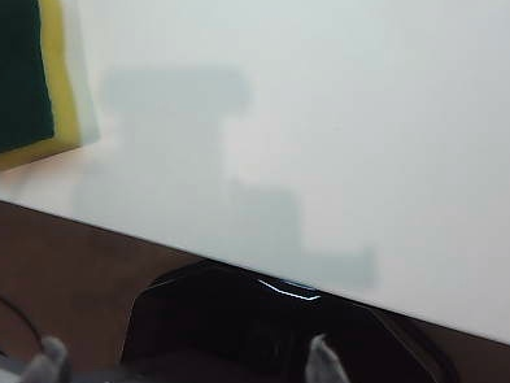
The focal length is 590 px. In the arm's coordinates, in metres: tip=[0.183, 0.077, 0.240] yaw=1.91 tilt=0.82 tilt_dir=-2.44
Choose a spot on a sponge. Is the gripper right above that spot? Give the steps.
Sponge: at (12, 70)
Going straight down, the gripper lands at: (387, 278)
Gap right in the picture: about -0.218 m
Gap up in the picture: about 0.117 m
Picture right, in the arm's axes = (cos(yaw), sin(yaw)) = (cos(1.91), sin(1.91)) = (-0.333, 0.943)
Picture up, in the arm's axes = (-sin(yaw), cos(yaw)) = (-0.943, -0.333)
Move = gap right * picture right + gap up * picture up = -0.218 * (-0.333, 0.943) + 0.117 * (-0.943, -0.333) = (-0.038, -0.245) m
New position = tip + move = (0.183, 0.077) + (-0.038, -0.245) = (0.145, -0.168) m
Length of the move = sqrt((-0.038)^2 + (-0.245)^2) = 0.248 m
Lined up (within 0.02 m)? 0.248 >= 0.02, so no
